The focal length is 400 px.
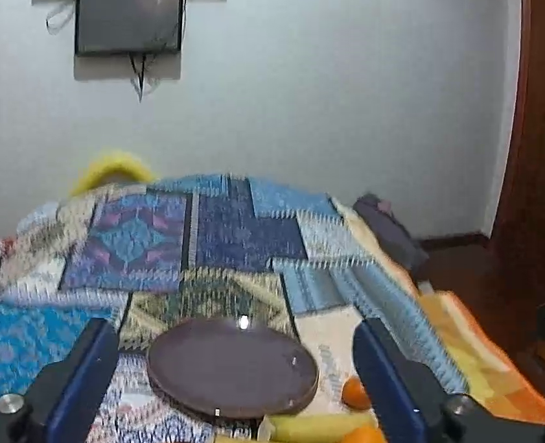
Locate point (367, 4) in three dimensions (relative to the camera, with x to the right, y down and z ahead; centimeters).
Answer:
(44.2, -95.9, 155.5)

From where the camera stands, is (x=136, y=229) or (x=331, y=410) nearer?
(x=331, y=410)

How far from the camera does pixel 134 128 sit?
1.441 metres

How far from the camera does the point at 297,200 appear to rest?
2.842 ft

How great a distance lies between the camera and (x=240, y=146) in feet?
5.300

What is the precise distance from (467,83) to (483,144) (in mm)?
386

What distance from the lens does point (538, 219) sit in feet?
6.108

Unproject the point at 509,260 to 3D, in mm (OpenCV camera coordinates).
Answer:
(1425, 230, 2077)

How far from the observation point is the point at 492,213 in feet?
7.265

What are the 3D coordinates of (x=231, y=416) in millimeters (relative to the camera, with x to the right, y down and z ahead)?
(-35, 181, 338)

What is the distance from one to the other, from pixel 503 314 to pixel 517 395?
5.177 feet

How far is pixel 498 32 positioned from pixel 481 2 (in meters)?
0.211

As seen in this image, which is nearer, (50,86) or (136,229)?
(136,229)

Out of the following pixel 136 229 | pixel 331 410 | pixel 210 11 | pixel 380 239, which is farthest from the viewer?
pixel 380 239

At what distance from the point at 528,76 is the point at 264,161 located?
5.313ft

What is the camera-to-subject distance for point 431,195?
6.809 feet

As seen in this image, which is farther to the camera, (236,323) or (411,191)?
(411,191)

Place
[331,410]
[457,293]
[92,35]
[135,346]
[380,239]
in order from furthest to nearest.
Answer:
1. [457,293]
2. [380,239]
3. [92,35]
4. [135,346]
5. [331,410]

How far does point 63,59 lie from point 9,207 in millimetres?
633

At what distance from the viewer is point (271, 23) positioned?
146.2 centimetres

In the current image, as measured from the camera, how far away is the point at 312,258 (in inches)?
27.70

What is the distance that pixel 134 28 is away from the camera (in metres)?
1.235

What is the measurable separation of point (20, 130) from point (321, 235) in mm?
1231
